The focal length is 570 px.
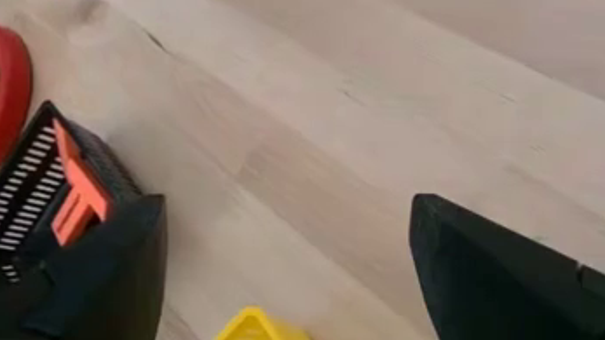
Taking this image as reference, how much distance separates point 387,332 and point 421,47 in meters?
0.153

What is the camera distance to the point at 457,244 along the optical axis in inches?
3.58

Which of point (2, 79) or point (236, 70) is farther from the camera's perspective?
point (2, 79)

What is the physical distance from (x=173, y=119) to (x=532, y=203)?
233 millimetres

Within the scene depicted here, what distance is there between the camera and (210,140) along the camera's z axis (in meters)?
0.376

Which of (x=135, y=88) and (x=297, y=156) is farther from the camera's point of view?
(x=135, y=88)

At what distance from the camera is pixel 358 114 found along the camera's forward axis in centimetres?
33.0

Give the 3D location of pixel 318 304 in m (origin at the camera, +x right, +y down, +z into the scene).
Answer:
(0.008, 0.074, 0.326)

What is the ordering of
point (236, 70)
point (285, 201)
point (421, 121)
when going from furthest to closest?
point (236, 70) → point (285, 201) → point (421, 121)

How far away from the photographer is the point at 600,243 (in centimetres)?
26.9

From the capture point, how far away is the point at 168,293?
374mm

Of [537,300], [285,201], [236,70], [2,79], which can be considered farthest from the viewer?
[2,79]

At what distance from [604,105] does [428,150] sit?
0.272 feet

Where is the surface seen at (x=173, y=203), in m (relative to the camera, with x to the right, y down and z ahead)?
(-0.088, 0.022, 0.382)

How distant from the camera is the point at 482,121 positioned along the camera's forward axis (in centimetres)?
29.9

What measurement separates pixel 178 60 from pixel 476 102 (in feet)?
0.684

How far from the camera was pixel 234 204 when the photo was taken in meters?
0.360

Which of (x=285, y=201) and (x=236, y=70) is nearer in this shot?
(x=285, y=201)

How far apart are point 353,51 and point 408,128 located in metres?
0.059

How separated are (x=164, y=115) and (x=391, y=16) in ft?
0.566

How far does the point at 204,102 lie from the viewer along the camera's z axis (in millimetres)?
383

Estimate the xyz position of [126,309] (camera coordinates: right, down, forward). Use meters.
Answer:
(-0.025, 0.019, 0.078)

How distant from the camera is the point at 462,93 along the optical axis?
0.305m
